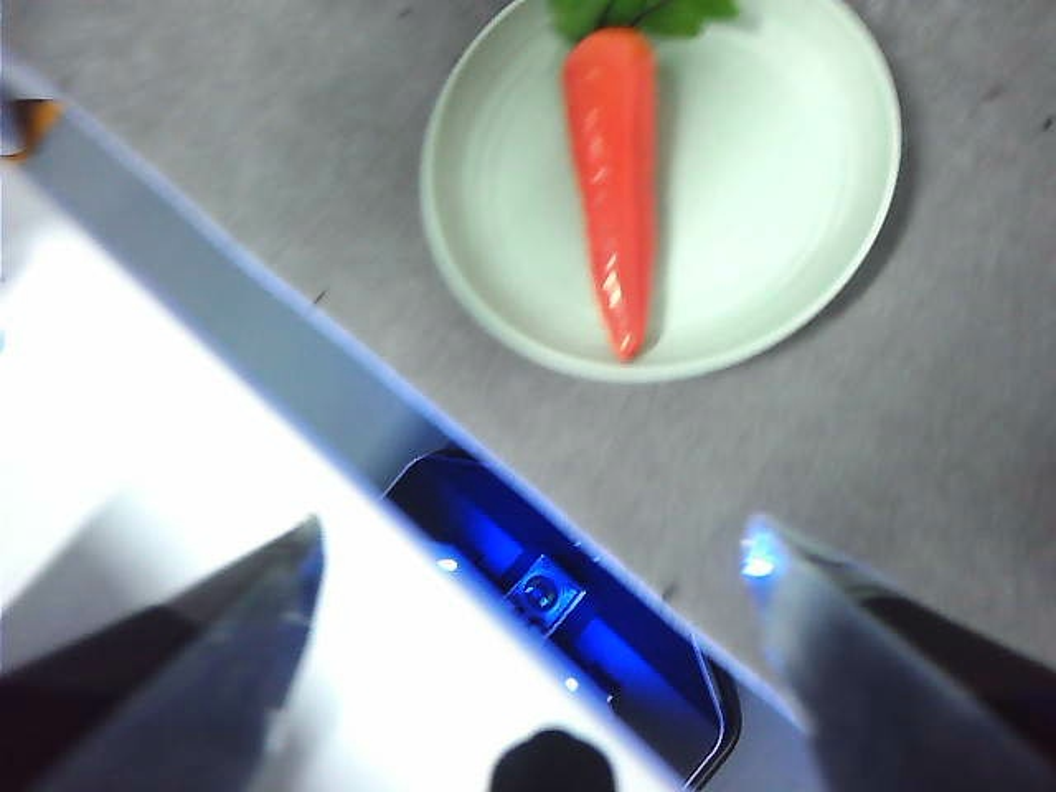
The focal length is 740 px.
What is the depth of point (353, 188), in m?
0.377
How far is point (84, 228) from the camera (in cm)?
41.9
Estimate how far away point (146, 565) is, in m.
0.366
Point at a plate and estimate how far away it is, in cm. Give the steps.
Pixel: (776, 216)
Endpoints: (419, 192), (893, 192)
Size in the image = 893 - 419 = 474 px
Real size ≈ 20.1 cm
Distance from the camera = focal length × real size / size in the image = 740 × 20.1 / 474 = 31.4 cm
